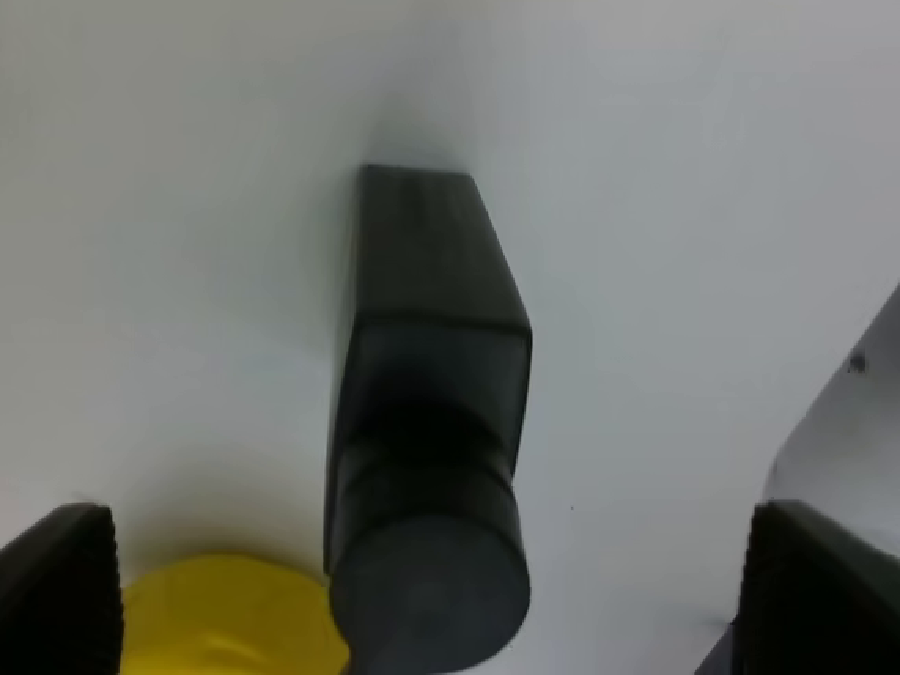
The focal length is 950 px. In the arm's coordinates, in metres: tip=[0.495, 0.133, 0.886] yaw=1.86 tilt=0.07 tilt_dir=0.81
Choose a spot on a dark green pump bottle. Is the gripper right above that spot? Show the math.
Dark green pump bottle: at (436, 268)
Where the gripper would land: (413, 357)
Error right in the picture ≈ 0.006 m
Error up in the picture ≈ 0.005 m
Picture right, in the arm's axes = (cos(yaw), sin(yaw)) = (cos(1.86), sin(1.86)) = (-0.285, 0.958)
Picture up, in the arm's axes = (-sin(yaw), cos(yaw)) = (-0.958, -0.285)
Move = error right × picture right + error up × picture up = 0.006 × (-0.285, 0.958) + 0.005 × (-0.958, -0.285) = (-0.006, 0.004) m
New position = tip + move = (0.495, 0.133) + (-0.006, 0.004) = (0.489, 0.137) m
Length of the move = √((-0.006)² + 0.004²) = 0.007 m
Lined up (within 0.02 m)? 0.007 < 0.02, so yes
